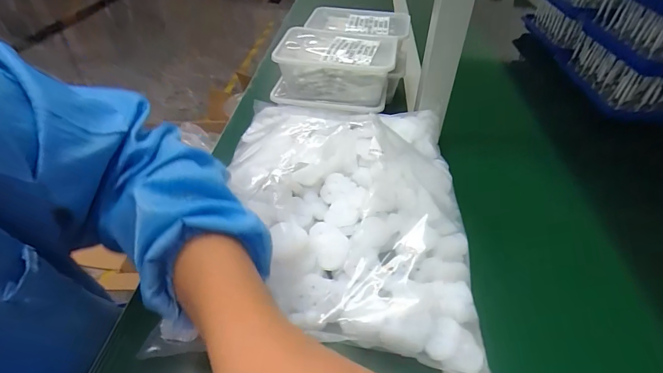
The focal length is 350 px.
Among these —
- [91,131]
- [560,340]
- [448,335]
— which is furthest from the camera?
[560,340]

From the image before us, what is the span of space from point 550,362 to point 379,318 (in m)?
0.55

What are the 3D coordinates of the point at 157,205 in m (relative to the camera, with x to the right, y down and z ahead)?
(-0.119, 0.013, 0.244)

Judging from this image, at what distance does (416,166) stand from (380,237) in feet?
0.34

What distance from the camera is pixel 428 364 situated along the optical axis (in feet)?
0.95

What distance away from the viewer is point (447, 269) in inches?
13.61

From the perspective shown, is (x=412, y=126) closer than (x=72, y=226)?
No

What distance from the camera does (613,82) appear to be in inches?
24.98

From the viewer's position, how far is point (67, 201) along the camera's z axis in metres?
0.24

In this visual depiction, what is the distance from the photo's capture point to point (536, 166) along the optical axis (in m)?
0.74

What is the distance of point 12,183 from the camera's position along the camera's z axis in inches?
8.21

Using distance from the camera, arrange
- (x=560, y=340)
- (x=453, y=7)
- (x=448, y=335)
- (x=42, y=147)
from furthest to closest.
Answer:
(x=560, y=340)
(x=453, y=7)
(x=448, y=335)
(x=42, y=147)

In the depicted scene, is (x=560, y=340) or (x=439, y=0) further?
(x=560, y=340)

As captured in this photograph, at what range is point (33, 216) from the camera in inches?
8.90

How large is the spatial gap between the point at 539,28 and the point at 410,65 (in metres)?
0.45

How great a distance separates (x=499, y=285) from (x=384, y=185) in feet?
1.55

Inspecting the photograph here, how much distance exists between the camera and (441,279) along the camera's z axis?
0.34m

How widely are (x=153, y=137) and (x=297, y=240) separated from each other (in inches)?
5.92

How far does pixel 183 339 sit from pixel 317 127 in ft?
0.89

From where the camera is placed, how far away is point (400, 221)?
1.290ft

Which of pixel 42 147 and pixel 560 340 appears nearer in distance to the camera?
pixel 42 147

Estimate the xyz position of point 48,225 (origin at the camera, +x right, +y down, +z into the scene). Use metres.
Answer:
(-0.192, 0.027, 0.240)

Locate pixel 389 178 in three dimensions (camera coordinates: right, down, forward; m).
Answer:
(0.069, -0.010, 0.423)
